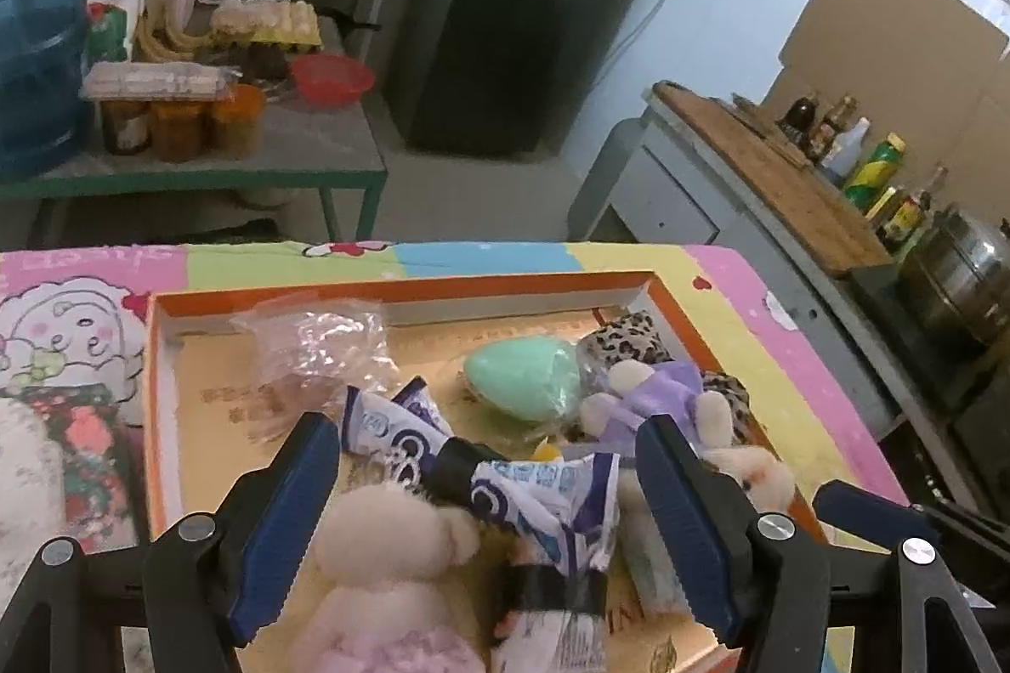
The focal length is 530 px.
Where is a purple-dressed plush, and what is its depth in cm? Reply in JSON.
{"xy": [638, 390], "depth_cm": 22.0}
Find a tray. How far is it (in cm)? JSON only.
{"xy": [162, 381], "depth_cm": 19.2}
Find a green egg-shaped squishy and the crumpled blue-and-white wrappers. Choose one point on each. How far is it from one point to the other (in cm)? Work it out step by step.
Green egg-shaped squishy: pixel (524, 378), depth ≈ 23.3 cm
Crumpled blue-and-white wrappers: pixel (545, 517), depth ≈ 16.0 cm
Difference in the image plane ≈ 3.4 cm
Depth difference = 23.3 - 16.0 = 7.3 cm
Distance = √(difference in the image plane² + depth difference²) = √(3.4² + 7.3²) = 8.1 cm
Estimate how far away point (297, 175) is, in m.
0.819
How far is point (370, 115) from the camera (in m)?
2.029
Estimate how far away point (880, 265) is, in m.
0.807
